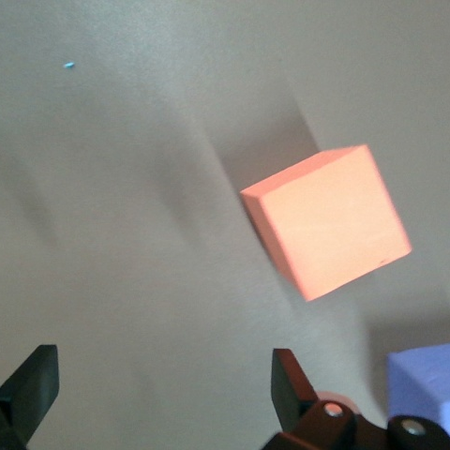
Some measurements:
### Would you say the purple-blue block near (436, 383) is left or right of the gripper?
right

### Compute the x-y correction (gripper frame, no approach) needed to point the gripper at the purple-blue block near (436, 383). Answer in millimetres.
right 162mm, down 37mm

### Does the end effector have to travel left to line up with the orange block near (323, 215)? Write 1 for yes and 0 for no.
0

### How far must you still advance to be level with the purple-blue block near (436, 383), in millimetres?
53mm

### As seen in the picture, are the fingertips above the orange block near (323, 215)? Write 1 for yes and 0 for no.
0

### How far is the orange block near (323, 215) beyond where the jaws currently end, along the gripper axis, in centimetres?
3.4cm

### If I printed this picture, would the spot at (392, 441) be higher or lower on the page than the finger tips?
lower

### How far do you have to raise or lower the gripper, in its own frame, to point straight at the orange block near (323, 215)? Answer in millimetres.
up 67mm

